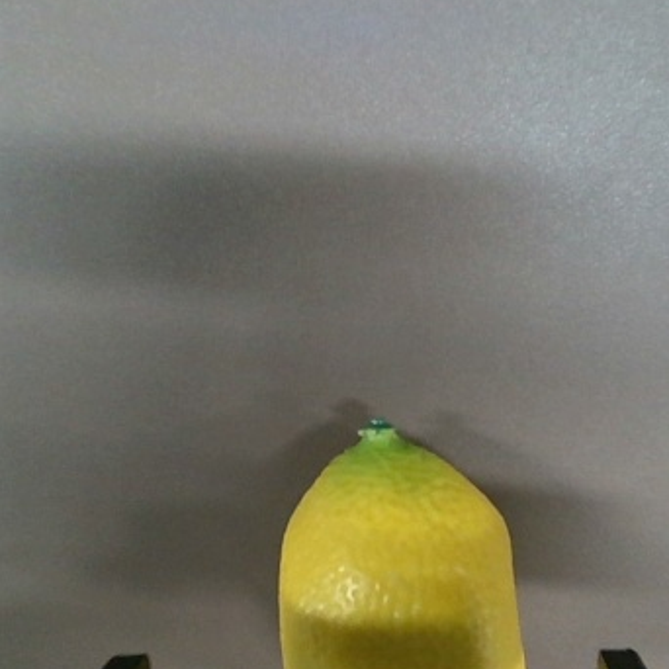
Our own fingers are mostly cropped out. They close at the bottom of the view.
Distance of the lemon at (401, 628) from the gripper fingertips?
The gap is 1.1cm.

